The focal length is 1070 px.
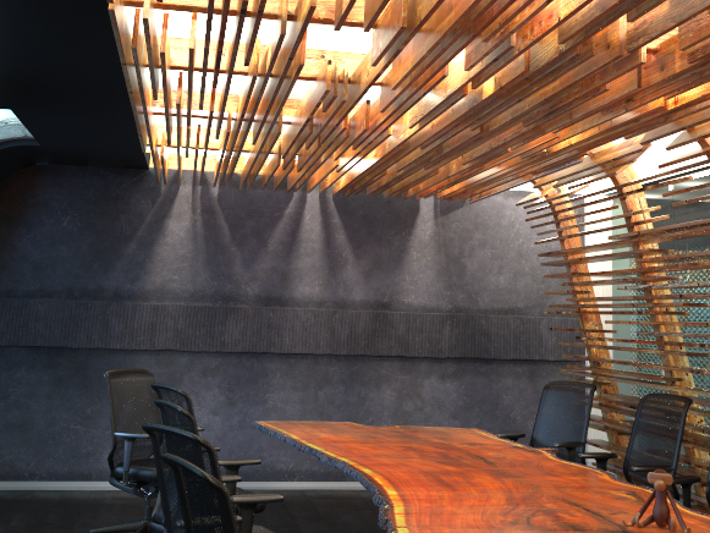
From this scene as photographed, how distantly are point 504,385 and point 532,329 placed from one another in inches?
25.8

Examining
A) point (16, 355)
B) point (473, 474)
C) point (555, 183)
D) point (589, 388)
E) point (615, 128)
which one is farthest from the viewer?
point (16, 355)

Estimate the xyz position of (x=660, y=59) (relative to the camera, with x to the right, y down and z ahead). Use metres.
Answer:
(1.60, -1.06, 5.46)

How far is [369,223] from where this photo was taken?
11623 mm

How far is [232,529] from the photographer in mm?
3342

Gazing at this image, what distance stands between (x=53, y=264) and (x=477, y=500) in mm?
6693

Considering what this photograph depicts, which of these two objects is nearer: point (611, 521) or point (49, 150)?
point (611, 521)

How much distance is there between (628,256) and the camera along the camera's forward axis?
28.1ft

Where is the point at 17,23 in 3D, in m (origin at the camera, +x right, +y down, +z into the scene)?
(-1.69, -1.21, 5.39)

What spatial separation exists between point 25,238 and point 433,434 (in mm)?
4817

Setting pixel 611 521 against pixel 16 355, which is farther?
pixel 16 355

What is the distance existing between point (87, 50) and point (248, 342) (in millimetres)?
5802

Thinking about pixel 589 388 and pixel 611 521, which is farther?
pixel 589 388

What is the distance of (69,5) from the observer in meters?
4.99

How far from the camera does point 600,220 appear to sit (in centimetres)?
874

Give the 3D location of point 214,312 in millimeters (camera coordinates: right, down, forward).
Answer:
(-1409, 431, 11327)

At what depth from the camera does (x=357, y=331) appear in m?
11.5

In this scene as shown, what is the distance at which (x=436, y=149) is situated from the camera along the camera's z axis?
27.1ft

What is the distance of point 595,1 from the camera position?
432cm

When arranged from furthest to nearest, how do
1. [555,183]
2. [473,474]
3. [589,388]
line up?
[555,183]
[589,388]
[473,474]

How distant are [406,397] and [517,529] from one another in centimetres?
677

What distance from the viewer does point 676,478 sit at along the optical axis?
6600mm

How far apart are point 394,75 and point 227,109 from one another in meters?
2.53
